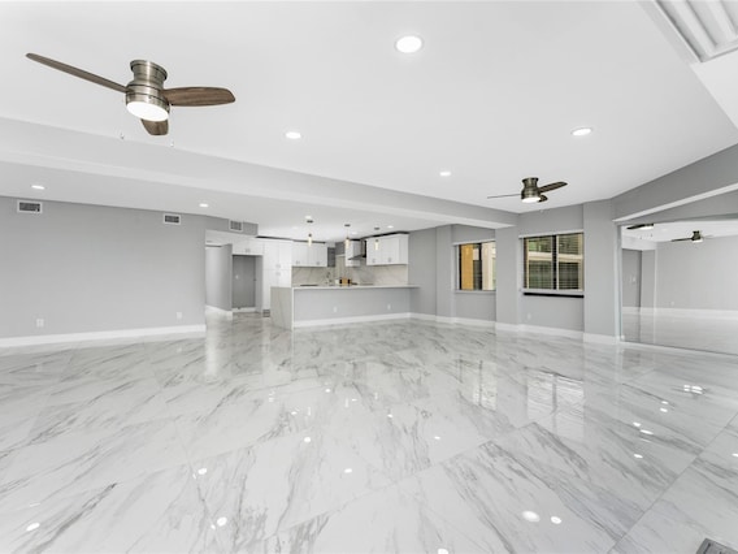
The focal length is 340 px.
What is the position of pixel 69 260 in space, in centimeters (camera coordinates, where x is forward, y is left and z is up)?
(620, 534, 29)

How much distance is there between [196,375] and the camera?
408 cm

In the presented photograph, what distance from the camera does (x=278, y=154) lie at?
4014mm

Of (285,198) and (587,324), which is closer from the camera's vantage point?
(285,198)

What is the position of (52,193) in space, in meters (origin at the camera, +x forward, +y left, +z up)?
(5.56, 5.06, 1.34)

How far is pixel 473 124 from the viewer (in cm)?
322

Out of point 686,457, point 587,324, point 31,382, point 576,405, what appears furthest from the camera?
point 587,324

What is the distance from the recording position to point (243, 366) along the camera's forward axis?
4.50m

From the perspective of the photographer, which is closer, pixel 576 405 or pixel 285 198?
pixel 576 405

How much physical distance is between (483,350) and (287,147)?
163 inches

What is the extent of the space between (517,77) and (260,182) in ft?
10.3

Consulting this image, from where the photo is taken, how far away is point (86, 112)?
3.04 m

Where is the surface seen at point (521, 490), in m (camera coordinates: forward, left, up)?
(1.84, -0.82, -1.15)

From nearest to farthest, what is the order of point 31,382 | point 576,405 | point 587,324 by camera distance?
point 576,405 → point 31,382 → point 587,324

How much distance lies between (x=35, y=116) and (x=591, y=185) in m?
6.75

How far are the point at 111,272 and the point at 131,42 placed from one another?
572 cm

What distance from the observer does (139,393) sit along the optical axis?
135 inches

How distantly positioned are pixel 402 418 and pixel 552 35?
2820mm

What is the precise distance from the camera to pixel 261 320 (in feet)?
30.6

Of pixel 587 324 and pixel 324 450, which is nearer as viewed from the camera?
pixel 324 450

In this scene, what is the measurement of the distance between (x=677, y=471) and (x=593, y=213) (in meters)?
5.37

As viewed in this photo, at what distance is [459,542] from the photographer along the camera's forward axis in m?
1.48

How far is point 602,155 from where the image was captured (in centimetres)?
397
